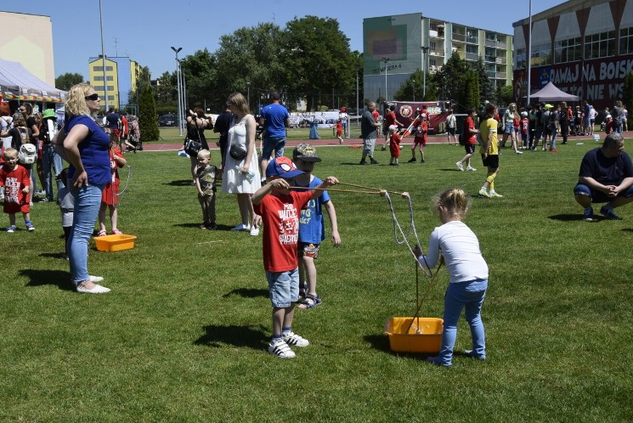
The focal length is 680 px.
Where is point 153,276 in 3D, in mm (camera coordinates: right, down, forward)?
(-1867, 744, 7749)

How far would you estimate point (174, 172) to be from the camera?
2034cm

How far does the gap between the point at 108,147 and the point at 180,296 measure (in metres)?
1.75

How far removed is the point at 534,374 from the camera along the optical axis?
481 centimetres

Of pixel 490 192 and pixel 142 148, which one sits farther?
pixel 142 148

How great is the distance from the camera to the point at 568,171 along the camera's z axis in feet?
60.7

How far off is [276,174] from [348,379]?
1932 mm

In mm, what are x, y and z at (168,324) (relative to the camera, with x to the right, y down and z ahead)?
(-1318, 1003, 6035)

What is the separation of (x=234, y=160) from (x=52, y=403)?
19.3ft

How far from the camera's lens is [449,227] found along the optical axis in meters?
4.99

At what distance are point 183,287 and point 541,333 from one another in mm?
3672

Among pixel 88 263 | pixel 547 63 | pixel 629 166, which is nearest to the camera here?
pixel 88 263

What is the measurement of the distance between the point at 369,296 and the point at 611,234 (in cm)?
468

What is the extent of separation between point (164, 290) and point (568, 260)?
4.79 meters

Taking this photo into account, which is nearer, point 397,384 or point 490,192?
point 397,384

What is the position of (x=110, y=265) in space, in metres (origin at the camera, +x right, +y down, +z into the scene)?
(-2.55, 0.67, 8.35)

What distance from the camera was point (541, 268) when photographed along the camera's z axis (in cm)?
784

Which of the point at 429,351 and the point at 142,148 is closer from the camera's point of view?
the point at 429,351

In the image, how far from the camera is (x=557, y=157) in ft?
77.0

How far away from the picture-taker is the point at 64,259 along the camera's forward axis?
8.75 meters

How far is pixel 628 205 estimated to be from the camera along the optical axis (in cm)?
1217

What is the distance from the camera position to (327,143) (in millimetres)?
38412

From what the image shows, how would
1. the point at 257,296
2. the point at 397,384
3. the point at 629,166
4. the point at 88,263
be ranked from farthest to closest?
the point at 629,166 > the point at 88,263 > the point at 257,296 > the point at 397,384
